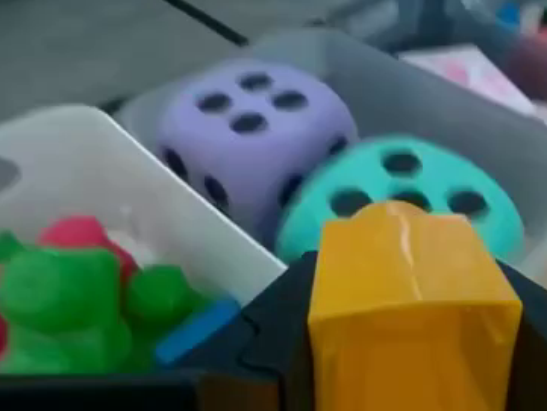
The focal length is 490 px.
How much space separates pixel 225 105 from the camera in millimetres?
240

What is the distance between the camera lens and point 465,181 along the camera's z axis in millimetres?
191

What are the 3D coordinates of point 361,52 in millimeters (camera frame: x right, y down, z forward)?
(51, -90, 280)

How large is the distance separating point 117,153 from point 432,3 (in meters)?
0.281

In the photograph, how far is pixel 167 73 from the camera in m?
2.014

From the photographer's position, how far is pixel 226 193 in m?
0.217

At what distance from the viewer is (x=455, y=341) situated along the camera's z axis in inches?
2.67

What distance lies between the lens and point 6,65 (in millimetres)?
2098

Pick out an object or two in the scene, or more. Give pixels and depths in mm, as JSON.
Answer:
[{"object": "yellow brick", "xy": [399, 310], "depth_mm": 68}, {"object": "purple die", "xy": [253, 129], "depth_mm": 231}]

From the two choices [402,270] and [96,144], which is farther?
[96,144]

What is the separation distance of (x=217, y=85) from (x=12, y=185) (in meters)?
0.107

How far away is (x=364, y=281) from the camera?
7.5 cm

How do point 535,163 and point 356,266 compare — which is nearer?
point 356,266

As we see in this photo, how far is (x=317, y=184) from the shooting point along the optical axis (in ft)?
0.639

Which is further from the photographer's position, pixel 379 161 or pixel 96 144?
pixel 96 144

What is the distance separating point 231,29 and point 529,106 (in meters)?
2.121

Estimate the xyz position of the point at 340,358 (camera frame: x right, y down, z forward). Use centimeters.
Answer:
(1.0, 2.2, 7.0)

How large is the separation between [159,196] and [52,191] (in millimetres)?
76
